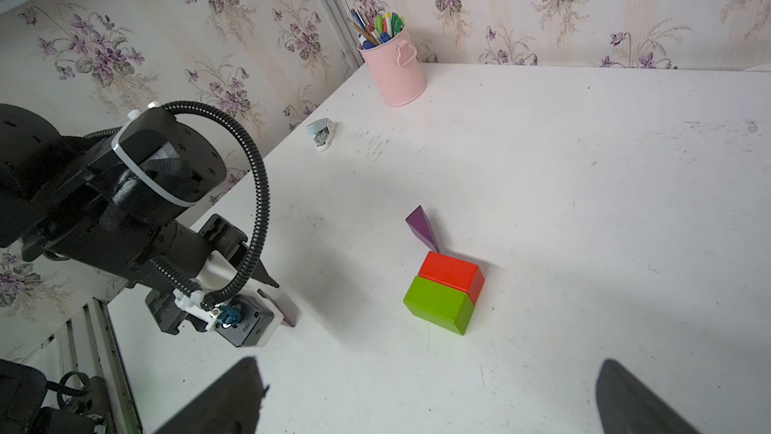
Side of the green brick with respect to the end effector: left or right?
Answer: right
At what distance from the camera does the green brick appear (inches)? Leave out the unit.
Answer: 12.9
